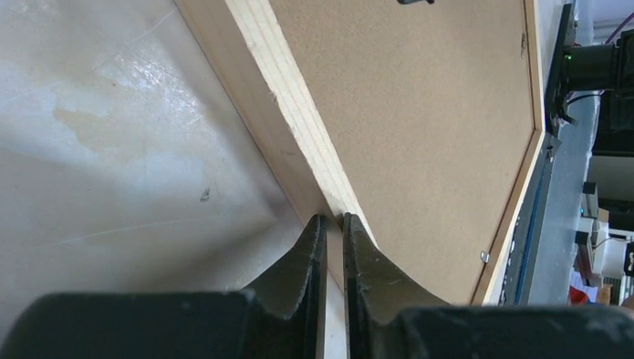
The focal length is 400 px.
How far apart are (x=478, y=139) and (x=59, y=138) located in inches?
10.88

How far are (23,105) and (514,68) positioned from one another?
0.383 m

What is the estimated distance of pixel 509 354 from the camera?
30 millimetres

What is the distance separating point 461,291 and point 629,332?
285mm

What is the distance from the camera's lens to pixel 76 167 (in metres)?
0.098

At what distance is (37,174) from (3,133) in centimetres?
1.1

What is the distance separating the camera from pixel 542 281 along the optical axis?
1.911 ft

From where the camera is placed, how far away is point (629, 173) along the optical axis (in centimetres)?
374.6

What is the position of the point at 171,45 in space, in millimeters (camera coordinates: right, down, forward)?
(-41, -38, 113)

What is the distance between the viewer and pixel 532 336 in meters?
0.031

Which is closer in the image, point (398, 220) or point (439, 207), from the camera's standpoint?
point (398, 220)

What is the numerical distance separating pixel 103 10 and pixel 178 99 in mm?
28

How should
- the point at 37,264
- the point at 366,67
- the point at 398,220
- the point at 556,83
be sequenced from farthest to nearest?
1. the point at 556,83
2. the point at 398,220
3. the point at 366,67
4. the point at 37,264

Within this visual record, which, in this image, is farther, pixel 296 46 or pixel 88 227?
pixel 296 46

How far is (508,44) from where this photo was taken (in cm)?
34.3

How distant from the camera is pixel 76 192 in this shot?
0.098m

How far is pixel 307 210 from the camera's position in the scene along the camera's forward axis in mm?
151

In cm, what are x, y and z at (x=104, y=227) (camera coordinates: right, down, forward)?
(-5.5, 1.2, 10.4)

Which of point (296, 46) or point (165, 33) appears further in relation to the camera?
point (296, 46)

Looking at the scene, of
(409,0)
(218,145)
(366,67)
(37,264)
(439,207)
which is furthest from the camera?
(439,207)

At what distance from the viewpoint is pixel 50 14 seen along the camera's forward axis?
0.091 m

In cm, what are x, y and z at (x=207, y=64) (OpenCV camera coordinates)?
(-3.3, -3.5, 12.1)

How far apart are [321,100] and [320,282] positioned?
0.076 meters
